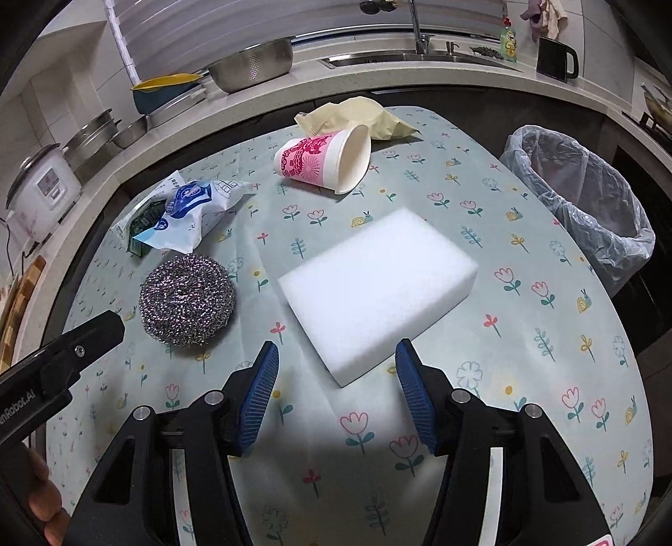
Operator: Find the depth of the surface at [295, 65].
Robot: 670 millimetres
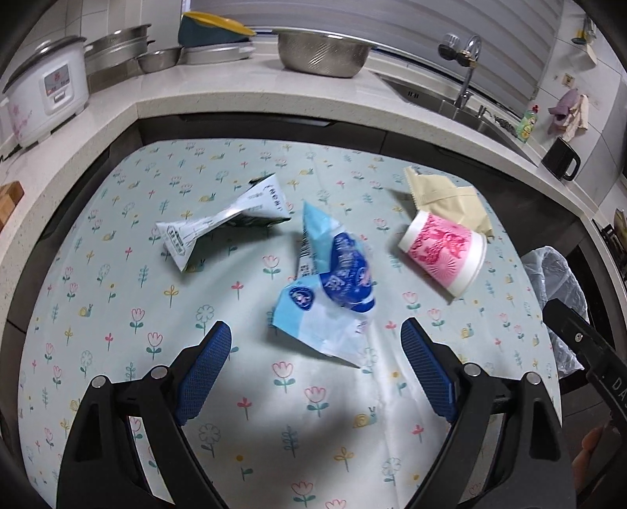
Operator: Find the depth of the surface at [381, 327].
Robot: 195 millimetres
